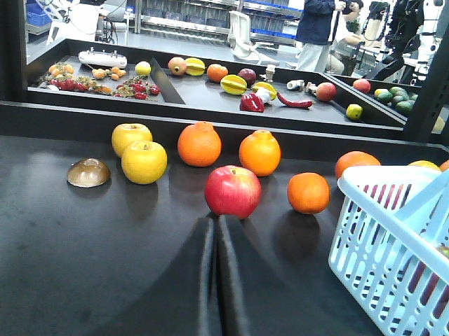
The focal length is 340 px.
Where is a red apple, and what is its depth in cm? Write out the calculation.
Location: (326, 91)
Edge pixels: (316, 91), (336, 91)
Span in the image = 336 − 316 = 20 px
Physical span ≈ 8.1 cm
Depth = focal length × physical span / span in the image = 340 × 8.1 / 20 = 137.7 cm
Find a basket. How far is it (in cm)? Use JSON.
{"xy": [386, 259], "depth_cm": 40.3}
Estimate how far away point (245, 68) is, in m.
1.591
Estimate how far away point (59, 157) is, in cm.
68.5
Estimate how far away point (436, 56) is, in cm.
89.1
